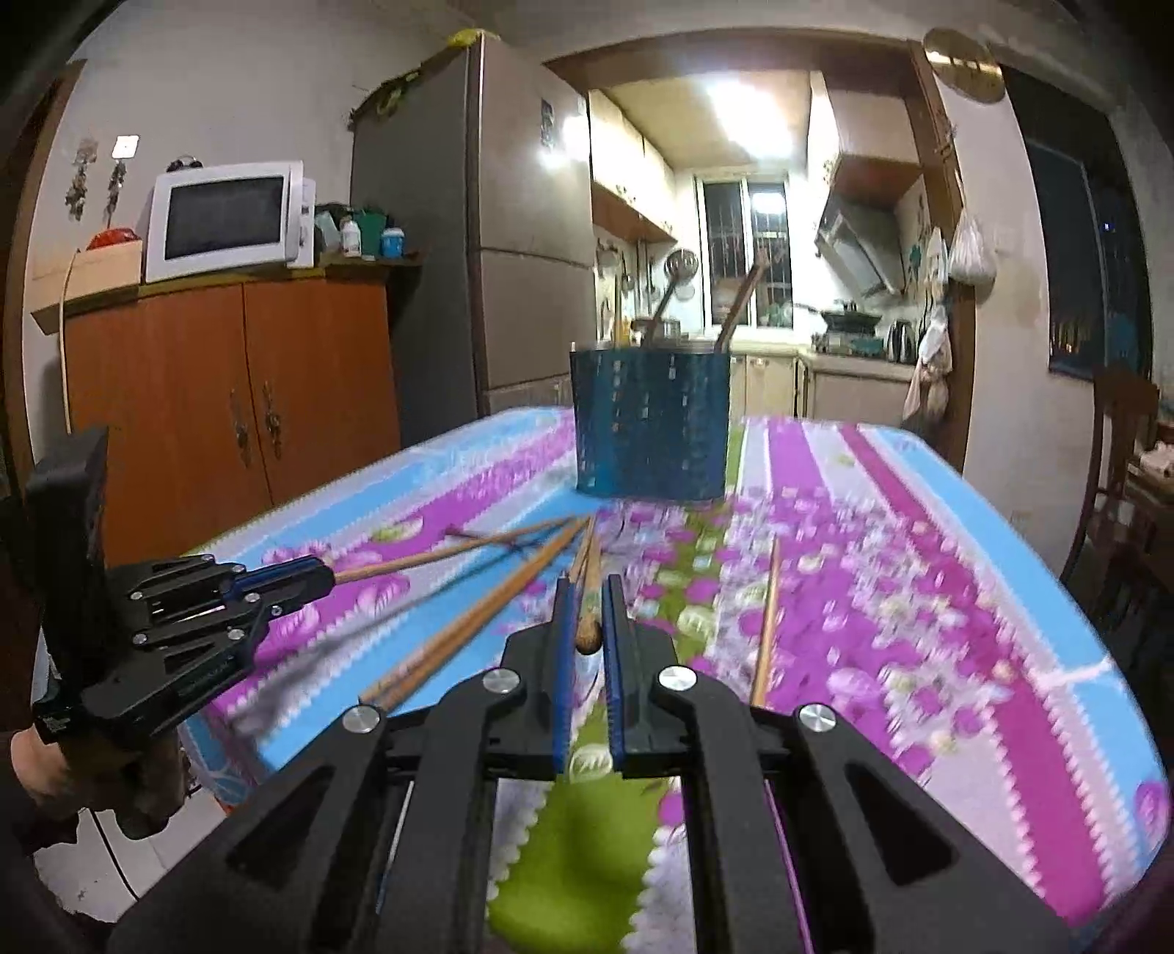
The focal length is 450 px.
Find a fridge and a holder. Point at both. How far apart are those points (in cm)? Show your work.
Fridge: pixel (485, 243), depth ~ 93.9 cm
Holder: pixel (650, 426), depth ~ 38.2 cm
Offset across the image ~ 60.3 cm
Depth offset = 93.9 - 38.2 = 55.7 cm
Straight-line distance = sqrt(offset across the image**2 + depth offset**2) = sqrt(60.3**2 + 55.7**2) = 82.1 cm
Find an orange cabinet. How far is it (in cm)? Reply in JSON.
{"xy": [221, 412], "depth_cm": 65.1}
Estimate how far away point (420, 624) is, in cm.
24.6
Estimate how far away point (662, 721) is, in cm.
7.1
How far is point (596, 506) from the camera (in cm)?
40.5
